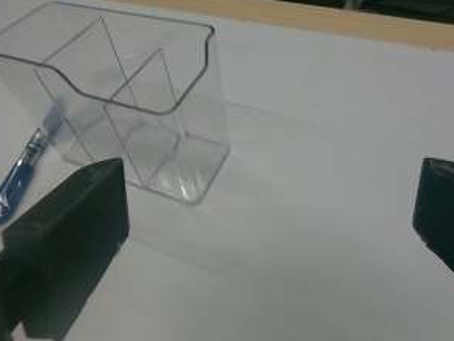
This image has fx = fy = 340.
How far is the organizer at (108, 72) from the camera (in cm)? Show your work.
Physical span ≈ 13.9 cm
Opposite edges: (6, 84), (224, 118)
Apparent span = √((224 - 6)² + (118 - 84)²) = 221 px
Distance = focal length × physical span / apparent span = 340 × 13.9 / 221 = 21.4 cm
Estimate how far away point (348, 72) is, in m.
0.313
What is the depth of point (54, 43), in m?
0.226
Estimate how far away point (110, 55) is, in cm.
22.8
